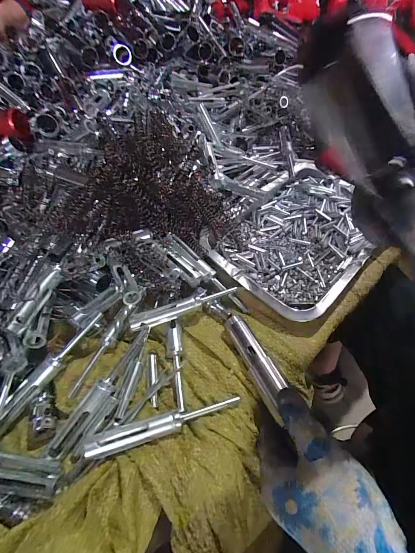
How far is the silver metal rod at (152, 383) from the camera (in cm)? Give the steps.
Opposite edges: (153, 352), (153, 407)
Real size ≈ 5.4 cm
Apparent size = 407 − 352 = 55 px
Focal length ≈ 290 px
Distance from the camera = focal length × real size ÷ apparent size = 290 × 5.4 ÷ 55 = 28.5 cm
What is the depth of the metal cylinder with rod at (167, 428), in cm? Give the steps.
Opposite edges: (81, 452), (240, 397)
Real size ≈ 14.5 cm
Apparent size = √((240 − 81)² + (452 − 397)²) = 168 px
Distance from the camera = focal length × real size ÷ apparent size = 290 × 14.5 ÷ 168 = 25.0 cm
